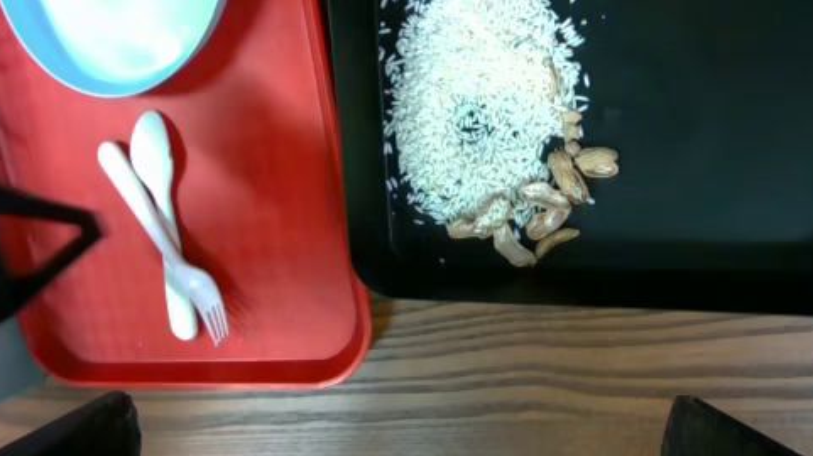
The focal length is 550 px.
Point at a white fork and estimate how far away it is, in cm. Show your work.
Location: (193, 279)
Edge pixels: (105, 142), (227, 332)
Apparent size = √((227 − 105)² + (332 − 142)²) = 226 px
Physical size ≈ 15.5 cm
Depth = focal length × physical size / apparent size = 550 × 15.5 / 226 = 37.7 cm
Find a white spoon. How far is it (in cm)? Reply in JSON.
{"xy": [152, 154], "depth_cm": 36.2}
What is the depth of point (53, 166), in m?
0.402
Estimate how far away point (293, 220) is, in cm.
34.7
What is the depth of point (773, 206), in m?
0.263
